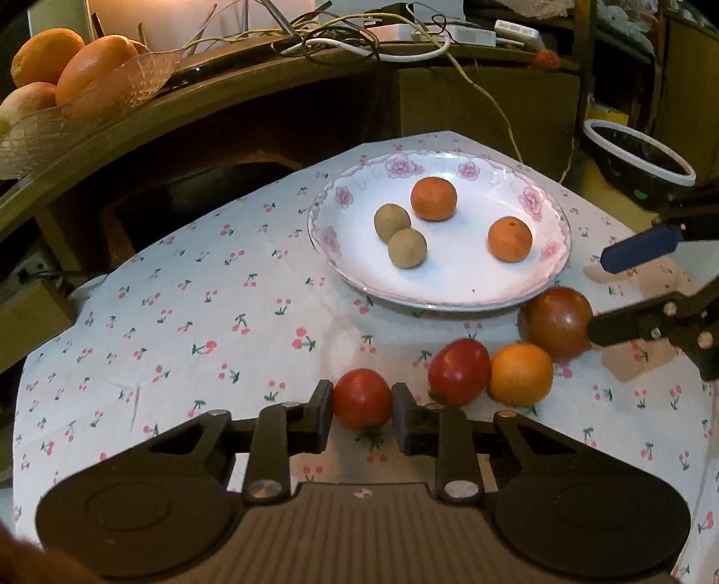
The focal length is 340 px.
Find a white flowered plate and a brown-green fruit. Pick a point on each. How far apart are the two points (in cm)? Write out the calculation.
White flowered plate: at (460, 276), depth ≈ 20.6 cm
Brown-green fruit: at (408, 244), depth ≈ 20.1 cm
Gap across the image ≈ 3.9 cm
Depth gap = 20.6 - 20.1 = 0.5 cm
Straight-line distance = √(gap across the image² + depth gap²) = √(3.9² + 0.5²) = 3.9 cm
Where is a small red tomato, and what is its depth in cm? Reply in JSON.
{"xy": [460, 368], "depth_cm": 14.7}
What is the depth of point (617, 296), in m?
0.19
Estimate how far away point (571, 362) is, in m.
0.16
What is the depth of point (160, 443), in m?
0.07
